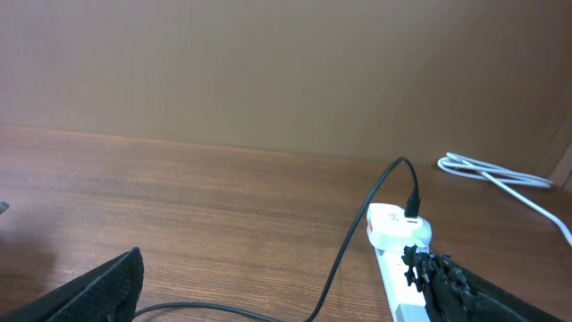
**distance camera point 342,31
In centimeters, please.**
53 cm

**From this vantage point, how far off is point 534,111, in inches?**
22 in

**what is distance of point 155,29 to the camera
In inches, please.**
22 in

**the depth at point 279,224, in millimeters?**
407 mm

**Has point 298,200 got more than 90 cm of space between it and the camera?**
no

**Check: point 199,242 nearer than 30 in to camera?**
yes

